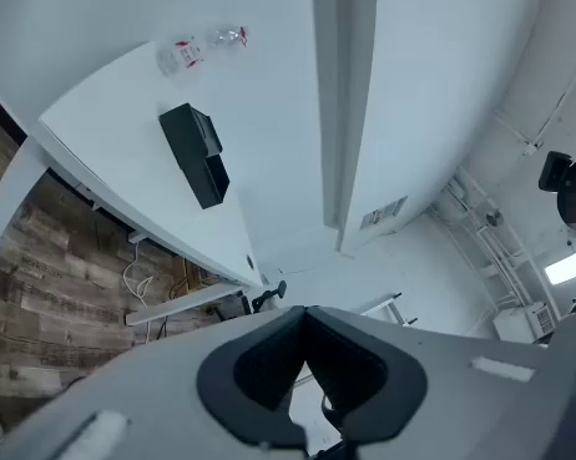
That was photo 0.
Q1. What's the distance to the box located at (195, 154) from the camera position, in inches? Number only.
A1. 16.0

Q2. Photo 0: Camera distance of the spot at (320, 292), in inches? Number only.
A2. 78.9

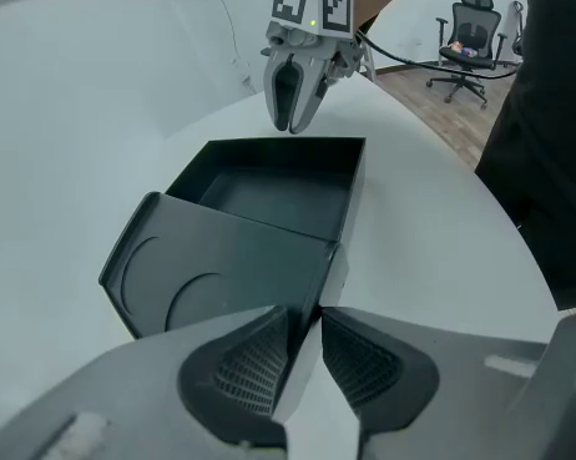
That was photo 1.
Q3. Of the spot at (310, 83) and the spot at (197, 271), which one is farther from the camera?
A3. spot at (310, 83)

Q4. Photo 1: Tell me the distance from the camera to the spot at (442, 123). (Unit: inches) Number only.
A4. 41.4

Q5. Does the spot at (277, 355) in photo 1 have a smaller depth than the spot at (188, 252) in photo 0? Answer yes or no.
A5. yes

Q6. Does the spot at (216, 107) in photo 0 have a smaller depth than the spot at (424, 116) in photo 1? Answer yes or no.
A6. yes

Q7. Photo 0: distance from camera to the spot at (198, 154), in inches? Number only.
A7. 16.1

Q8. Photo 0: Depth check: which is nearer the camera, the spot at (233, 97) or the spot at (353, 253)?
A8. spot at (233, 97)

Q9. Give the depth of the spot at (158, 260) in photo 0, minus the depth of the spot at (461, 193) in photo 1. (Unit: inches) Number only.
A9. 42.1

